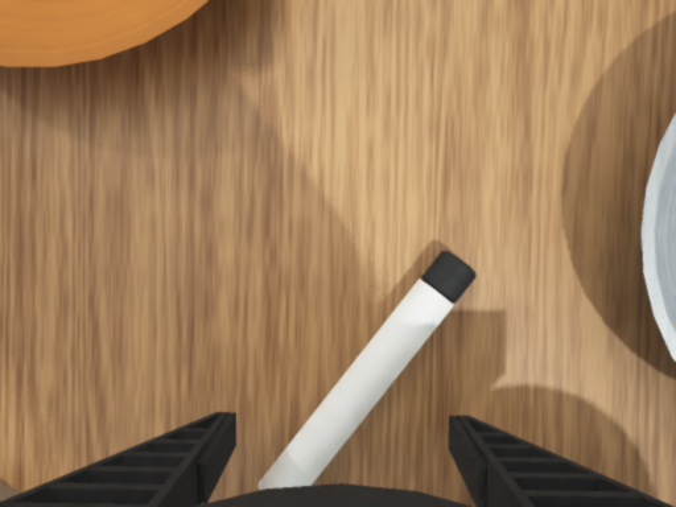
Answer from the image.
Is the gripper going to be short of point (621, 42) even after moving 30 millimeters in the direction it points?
nope

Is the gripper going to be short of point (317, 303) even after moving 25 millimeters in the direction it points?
nope

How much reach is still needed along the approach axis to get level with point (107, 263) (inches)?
0.5

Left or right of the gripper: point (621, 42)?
right

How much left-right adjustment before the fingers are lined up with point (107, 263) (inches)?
left 3.0

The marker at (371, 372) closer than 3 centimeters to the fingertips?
yep

